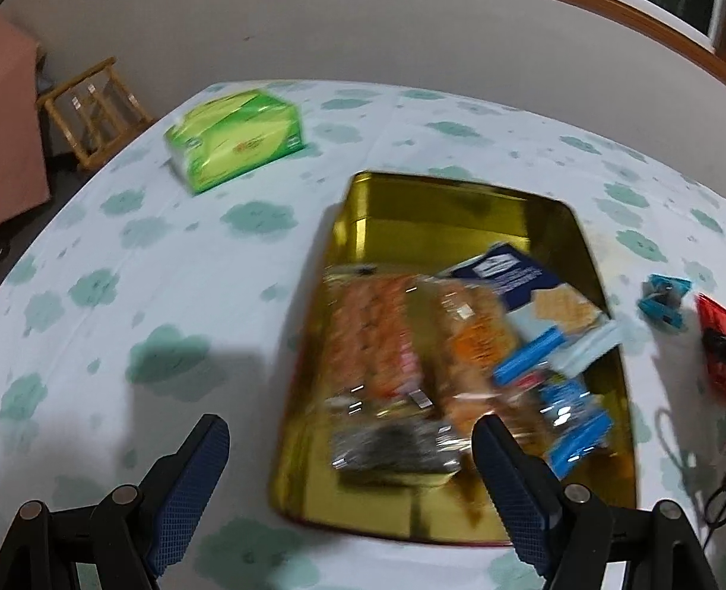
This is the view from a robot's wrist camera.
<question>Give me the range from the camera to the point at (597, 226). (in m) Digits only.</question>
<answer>0.313</answer>
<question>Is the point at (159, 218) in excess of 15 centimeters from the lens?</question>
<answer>yep</answer>
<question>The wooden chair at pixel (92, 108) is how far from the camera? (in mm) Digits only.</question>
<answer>1078</answer>
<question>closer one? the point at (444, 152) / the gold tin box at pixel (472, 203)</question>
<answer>gold tin box at pixel (472, 203)</answer>
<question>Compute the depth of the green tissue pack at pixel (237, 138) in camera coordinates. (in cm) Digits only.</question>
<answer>32.6</answer>
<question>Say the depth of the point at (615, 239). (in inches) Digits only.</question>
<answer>11.9</answer>
